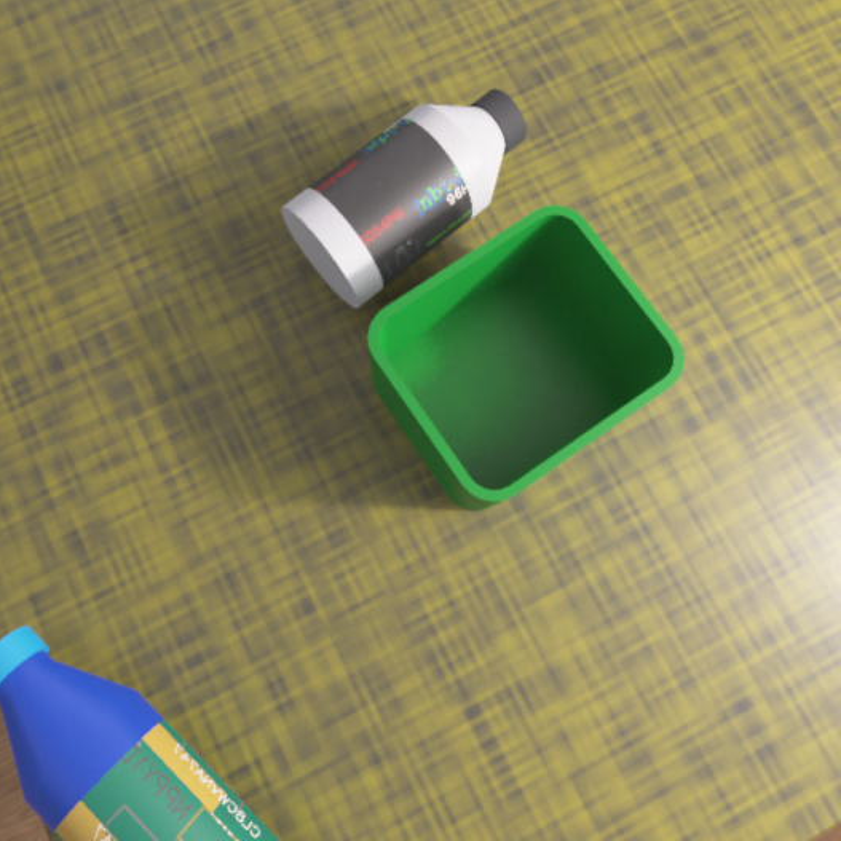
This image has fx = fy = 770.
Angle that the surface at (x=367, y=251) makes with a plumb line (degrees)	49
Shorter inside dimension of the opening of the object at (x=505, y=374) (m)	0.086
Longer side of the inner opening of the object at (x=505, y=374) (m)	0.102
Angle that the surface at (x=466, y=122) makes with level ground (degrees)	35
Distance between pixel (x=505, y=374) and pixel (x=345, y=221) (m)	0.112
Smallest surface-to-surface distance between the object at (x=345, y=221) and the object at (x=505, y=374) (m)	0.020
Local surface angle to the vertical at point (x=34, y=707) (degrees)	65
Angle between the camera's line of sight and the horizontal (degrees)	80
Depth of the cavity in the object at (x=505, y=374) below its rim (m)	0.067
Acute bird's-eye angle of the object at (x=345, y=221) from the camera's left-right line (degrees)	40
